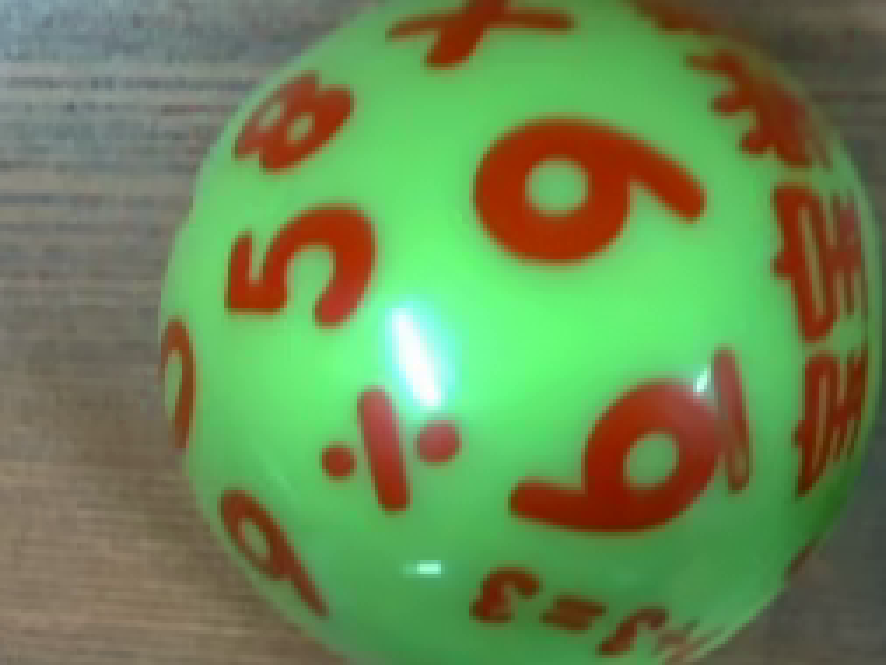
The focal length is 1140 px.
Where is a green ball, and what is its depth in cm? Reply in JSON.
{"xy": [520, 302], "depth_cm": 7.7}
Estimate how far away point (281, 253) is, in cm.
8.2
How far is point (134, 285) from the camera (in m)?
0.145
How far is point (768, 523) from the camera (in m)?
0.084
